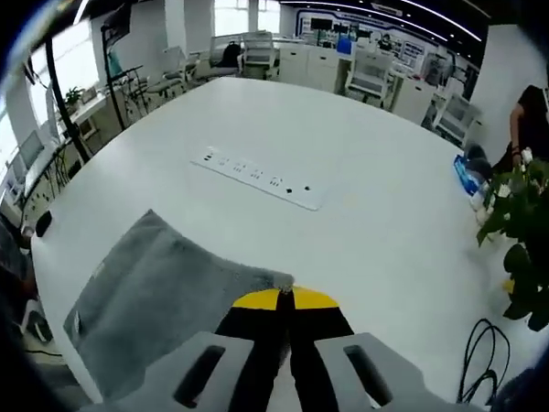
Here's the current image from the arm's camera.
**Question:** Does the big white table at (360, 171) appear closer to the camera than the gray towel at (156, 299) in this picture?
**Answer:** No.

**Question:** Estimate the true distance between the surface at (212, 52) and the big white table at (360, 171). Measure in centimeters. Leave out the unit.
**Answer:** 289.4

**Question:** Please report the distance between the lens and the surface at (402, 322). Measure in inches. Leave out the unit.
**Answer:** 7.8

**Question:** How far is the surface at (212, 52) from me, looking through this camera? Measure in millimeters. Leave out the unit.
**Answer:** 2027

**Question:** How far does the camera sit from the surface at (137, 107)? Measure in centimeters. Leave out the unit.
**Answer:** 216.7

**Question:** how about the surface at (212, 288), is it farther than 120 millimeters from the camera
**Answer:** Yes.

